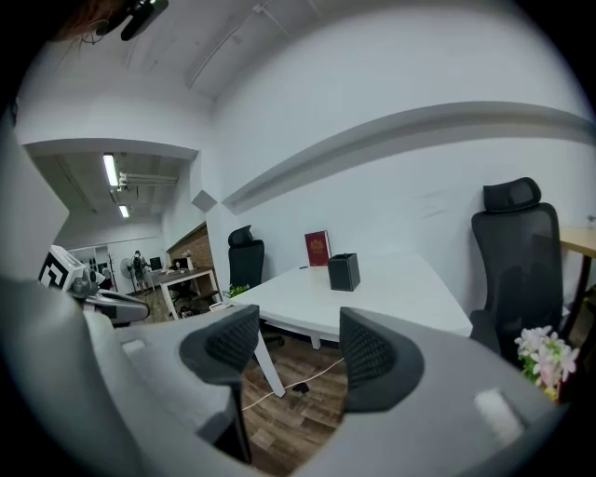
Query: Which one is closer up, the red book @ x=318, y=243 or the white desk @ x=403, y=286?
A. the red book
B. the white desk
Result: B. the white desk
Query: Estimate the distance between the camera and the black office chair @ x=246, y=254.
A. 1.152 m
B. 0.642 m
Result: A. 1.152 m
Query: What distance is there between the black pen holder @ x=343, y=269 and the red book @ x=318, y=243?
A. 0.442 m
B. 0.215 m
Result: A. 0.442 m
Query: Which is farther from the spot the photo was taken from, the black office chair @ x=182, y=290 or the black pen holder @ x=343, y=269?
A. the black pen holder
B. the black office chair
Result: B. the black office chair
